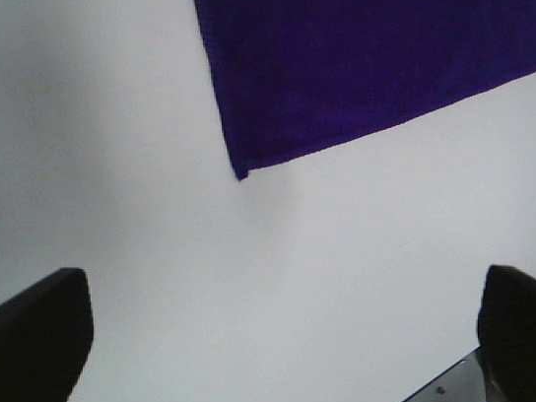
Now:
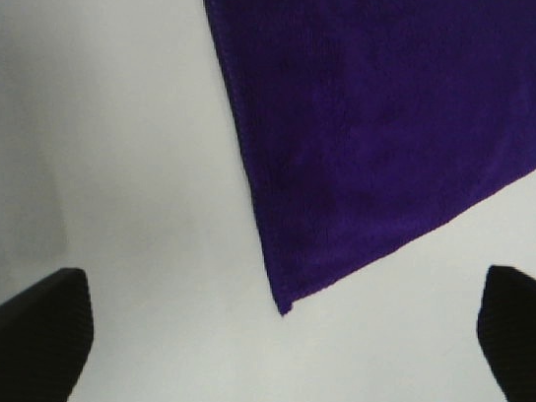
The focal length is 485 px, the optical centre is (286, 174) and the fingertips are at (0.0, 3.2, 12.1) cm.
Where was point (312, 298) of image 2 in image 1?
[269, 170]
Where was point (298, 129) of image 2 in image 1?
[253, 15]
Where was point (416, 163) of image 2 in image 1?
[370, 62]
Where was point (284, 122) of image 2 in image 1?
[240, 7]
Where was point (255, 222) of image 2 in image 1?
[214, 95]
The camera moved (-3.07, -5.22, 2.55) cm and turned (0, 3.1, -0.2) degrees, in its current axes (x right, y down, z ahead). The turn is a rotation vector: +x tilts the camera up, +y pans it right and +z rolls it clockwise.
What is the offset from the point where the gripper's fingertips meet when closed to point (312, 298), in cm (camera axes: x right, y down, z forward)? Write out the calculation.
Match in image 1: (269, 170)
Lens distortion: small
With the camera's turn undone = (269, 170) rotated by (0, -3.1, 0.2) degrees = (243, 170)
Parallax in y = 170 - 298 = -128 px
Pixels from centre = 170 - 174 = -4 px
Depth = (focal length * move down - pixels from centre * move ahead) / parallax = (485 * (-5.22) - (-4) * 2.55) / (-128) = (-2531.7 - (-10.2)) / (-128) = -2521.5 / (-128) = 19.7 cm
Right of the camera = (x - centre x) * depth / focal length = (312 - 286) * 19.7 / 485 = 1.1 cm
Down from the camera = (y - centre y) * depth / focal length = (298 - 174) * 19.7 / 485 = 5.0 cm
From the fingertips = (right, down, depth) - fingertips = (1.1, 5.0, 19.7) - (0.0, 3.2, 12.1) = (1.1, 1.8, 7.6) cm
Between the fingers? no
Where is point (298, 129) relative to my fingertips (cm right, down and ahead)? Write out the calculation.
Match in image 1: (253, 15)
Lens distortion: small
With the camera's turn undone = (253, 15) rotated by (0, -3.1, 0.2) degrees = (227, 14)
Parallax in y = 14 - 129 = -115 px
Pixels from centre = 14 - 174 = -160 px
Depth = (focal length * move down - pixels from centre * move ahead) / parallax = (485 * (-5.22) - (-160) * 2.55) / (-115) = (-2531.7 - (-408)) / (-115) = -2123.7 / (-115) = 18.5 cm
Right of the camera = (x - centre x) * depth / focal length = (298 - 286) * 18.5 / 485 = 0.5 cm
Down from the camera = (y - centre y) * depth / focal length = (129 - 174) * 18.5 / 485 = -1.7 cm
From the fingertips = (right, down, depth) - fingertips = (0.5, -1.7, 18.5) - (0.0, 3.2, 12.1) = (0.5, -4.9, 6.4) cm
Between the fingers? no
